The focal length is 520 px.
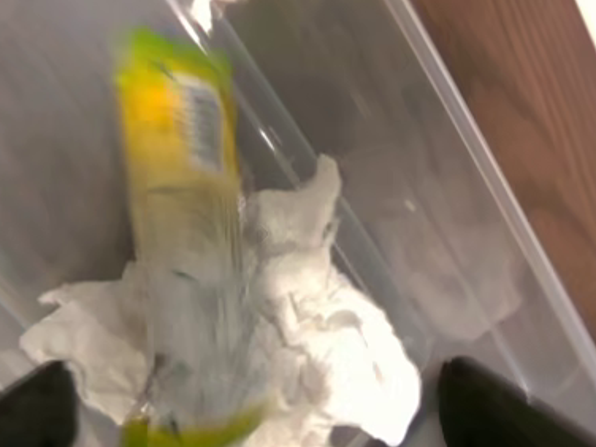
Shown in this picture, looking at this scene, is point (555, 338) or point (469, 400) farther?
point (555, 338)

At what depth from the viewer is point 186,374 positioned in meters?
0.156

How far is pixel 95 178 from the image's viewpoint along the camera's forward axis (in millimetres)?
187

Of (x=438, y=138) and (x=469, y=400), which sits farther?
(x=438, y=138)

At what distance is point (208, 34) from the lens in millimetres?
204

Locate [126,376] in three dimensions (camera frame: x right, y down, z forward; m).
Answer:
(-0.052, 0.046, 0.154)

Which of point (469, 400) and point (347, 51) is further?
point (347, 51)

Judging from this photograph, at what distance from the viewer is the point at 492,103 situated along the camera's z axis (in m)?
0.284

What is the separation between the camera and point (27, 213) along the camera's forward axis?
6.97 inches

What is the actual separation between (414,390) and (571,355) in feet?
0.492

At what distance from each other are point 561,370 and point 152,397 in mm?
270

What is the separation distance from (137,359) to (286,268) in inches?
2.54

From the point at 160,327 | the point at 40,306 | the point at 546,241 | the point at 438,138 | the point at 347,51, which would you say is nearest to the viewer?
the point at 160,327

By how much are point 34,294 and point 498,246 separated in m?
0.236

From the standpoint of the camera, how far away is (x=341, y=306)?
0.212m

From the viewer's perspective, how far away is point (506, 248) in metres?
0.298

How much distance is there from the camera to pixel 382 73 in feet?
0.812

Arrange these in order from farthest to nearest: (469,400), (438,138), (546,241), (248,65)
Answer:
(546,241) → (438,138) → (248,65) → (469,400)

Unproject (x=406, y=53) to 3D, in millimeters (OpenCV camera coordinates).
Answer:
(52, -83, 253)

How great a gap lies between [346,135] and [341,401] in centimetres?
11.6

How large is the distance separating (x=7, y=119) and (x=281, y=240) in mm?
107

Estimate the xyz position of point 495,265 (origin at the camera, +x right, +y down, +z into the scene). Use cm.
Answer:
(10.8, 2.3, 29.5)

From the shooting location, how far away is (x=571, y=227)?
0.322 m
